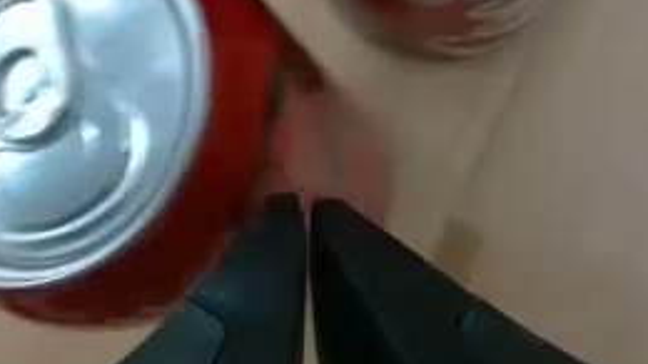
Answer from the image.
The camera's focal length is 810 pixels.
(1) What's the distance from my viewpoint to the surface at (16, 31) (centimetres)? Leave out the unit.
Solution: 10.8
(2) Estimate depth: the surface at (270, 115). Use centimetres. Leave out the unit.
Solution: 11.5
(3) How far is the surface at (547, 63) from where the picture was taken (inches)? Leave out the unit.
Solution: 10.1
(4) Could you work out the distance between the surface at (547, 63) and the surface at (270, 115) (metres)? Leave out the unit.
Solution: 0.163
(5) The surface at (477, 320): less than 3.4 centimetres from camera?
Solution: No.
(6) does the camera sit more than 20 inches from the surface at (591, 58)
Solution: No.
